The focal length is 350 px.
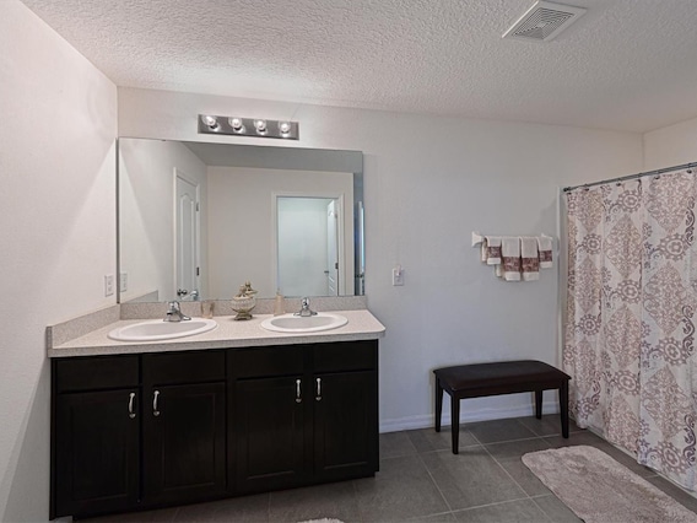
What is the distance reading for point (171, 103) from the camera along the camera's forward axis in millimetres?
2301

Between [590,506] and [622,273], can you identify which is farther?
[622,273]

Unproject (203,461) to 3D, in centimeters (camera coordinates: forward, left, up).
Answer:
(182, 75, -103)

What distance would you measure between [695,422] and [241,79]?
10.5 feet

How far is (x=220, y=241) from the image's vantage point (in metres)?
2.37

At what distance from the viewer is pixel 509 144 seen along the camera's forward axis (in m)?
2.72

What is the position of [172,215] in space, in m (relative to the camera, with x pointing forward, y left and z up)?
(2.31, 1.14, 0.30)

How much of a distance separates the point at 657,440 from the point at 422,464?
1393 mm

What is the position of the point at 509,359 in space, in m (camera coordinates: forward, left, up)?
(2.73, -1.30, -0.78)

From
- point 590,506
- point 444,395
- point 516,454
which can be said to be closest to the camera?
point 590,506

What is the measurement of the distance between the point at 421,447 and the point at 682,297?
5.90 feet

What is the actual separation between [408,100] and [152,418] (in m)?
2.41

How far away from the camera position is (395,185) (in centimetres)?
256

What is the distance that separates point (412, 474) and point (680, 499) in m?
1.41

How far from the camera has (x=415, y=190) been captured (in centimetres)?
259

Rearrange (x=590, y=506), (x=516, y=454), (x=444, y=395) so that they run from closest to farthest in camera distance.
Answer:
(x=590, y=506)
(x=516, y=454)
(x=444, y=395)

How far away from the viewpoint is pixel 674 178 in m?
1.89

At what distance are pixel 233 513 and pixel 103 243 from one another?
5.45ft

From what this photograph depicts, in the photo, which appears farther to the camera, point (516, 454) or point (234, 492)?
point (516, 454)

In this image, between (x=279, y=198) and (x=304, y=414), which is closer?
(x=304, y=414)

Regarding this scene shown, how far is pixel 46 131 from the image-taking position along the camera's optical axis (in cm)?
162

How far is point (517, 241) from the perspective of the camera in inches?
104

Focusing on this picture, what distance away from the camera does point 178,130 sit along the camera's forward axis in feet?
7.59
